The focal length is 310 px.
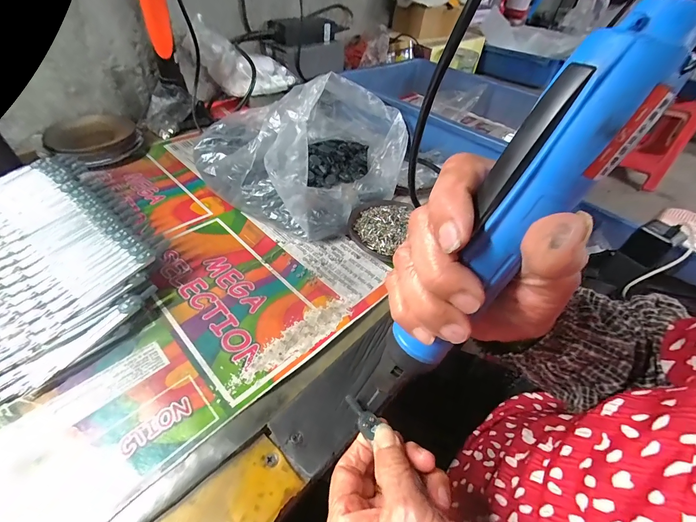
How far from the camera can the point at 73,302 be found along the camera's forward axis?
26.7 cm

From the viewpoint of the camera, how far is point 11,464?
20.5cm

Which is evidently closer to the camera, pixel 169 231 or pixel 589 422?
pixel 589 422

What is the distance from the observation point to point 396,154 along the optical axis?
1.465 feet

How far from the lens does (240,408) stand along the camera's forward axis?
235 mm

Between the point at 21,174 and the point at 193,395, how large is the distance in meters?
0.37

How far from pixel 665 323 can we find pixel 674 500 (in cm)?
15.6

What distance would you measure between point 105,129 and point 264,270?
1.301 feet

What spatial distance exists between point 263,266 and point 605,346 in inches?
11.84

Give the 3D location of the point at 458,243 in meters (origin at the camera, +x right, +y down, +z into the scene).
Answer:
(0.044, -0.007, 0.124)

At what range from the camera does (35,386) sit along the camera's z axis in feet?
0.77

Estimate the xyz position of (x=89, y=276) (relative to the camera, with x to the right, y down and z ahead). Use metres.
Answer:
(-0.232, 0.014, 0.283)

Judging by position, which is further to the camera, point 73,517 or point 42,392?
point 42,392

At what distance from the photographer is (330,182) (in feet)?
1.51

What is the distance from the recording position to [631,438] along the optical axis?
18.4 centimetres

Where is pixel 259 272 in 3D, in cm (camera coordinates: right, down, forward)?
(-9.5, 1.3, 33.8)

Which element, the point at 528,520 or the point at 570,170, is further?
the point at 528,520

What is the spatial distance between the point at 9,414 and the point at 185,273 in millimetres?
160

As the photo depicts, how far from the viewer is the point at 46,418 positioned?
0.739 feet

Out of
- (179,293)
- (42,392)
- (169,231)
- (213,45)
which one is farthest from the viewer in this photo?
(213,45)

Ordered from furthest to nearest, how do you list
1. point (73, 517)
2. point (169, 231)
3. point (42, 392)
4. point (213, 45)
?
1. point (213, 45)
2. point (169, 231)
3. point (42, 392)
4. point (73, 517)

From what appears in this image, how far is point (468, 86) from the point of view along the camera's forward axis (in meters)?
0.72

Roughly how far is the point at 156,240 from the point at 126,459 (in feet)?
0.63
